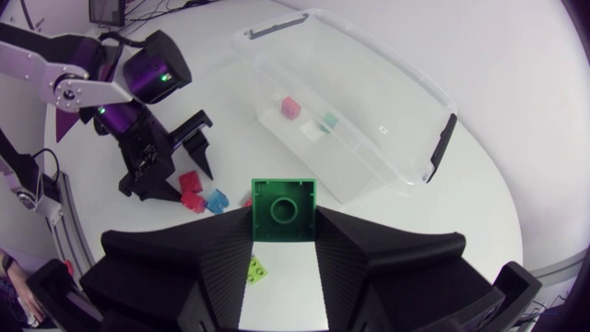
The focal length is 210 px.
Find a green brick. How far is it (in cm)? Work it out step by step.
Location: (283, 211)
Endpoints: (284, 179), (284, 242)
Size in the image = 242 - 179 = 63 px
Actual size ≈ 3.2 cm
Depth = focal length · actual size / size in the image = 210 · 3.2 / 63 = 10.7 cm
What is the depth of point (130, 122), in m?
0.188
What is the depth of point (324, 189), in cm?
33.7
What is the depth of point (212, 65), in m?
0.456
